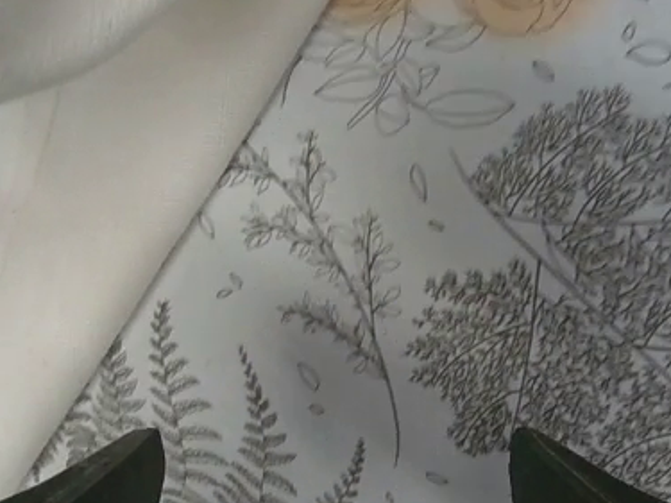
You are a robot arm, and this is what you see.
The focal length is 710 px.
[request] Compute the distance from the fingertips to the floral cloth at [573, 167]. In cm, please. Answer in a sentence.
[reply] Right now, the floral cloth at [573, 167] is 8.2 cm from the gripper tips.
